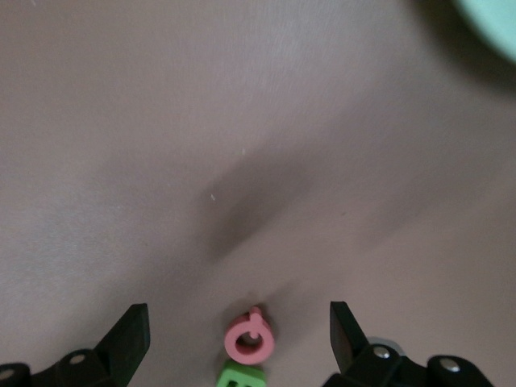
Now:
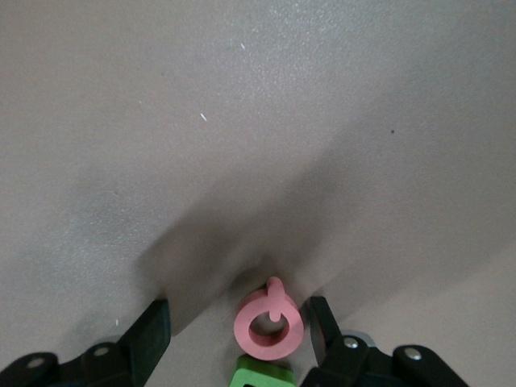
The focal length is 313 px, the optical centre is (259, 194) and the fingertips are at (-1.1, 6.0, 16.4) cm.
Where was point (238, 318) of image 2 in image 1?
[228, 334]
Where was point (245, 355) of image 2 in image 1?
[231, 359]
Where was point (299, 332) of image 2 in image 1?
[270, 346]
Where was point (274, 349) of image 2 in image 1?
[252, 357]
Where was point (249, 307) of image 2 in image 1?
[236, 328]
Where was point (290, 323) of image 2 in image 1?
[264, 340]
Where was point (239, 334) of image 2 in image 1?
[227, 345]
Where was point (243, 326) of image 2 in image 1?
[231, 340]
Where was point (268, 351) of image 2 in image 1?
[248, 358]
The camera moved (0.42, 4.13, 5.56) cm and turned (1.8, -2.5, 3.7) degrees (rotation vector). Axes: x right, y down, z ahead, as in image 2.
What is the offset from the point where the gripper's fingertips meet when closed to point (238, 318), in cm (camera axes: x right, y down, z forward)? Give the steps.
Same point in image 1: (228, 334)
Lens distortion: small
Corrected for the turn = (228, 334) rotated by (-1.8, 2.5, -3.7) degrees = (251, 347)
Shift in y = 347 - 318 = 29 px
Pixels from centre = 347 - 194 = 153 px
Depth = (focal length · move down - pixels from centre · move ahead) / shift = (313 · 4.13 - 153 · 5.56) / 29 = (1292.69 - 850.68) / 29 = 442.01 / 29 = 15.2 cm
Right of the camera = (x - centre x) · depth / focal length = (238 - 259) · 15.2 / 313 = -1.0 cm
Down from the camera = (y - centre y) · depth / focal length = (318 - 194) · 15.2 / 313 = 6.0 cm
Offset = (right, down, depth) - fingertips = (-1.0, 6.0, 15.2) - (-1.1, 6.0, 16.4) = (0.1, 0.0, -1.2) cm
Between the fingers? yes
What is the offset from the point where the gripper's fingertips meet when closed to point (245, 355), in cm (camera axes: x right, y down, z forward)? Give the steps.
Same point in image 1: (231, 359)
Lens distortion: small, but the point shifts too little to triangulate reliably
Depth ≈ 15.5 cm
Right of the camera = (x - centre x) · depth / focal length = (245 - 259) · 15.5 / 313 = -0.7 cm
Down from the camera = (y - centre y) · depth / focal length = (355 - 194) · 15.5 / 313 = 8.0 cm
Offset = (right, down, depth) - fingertips = (-0.7, 8.0, 15.5) - (-1.1, 6.0, 16.4) = (0.4, 2.0, -0.9) cm
Between the fingers? no
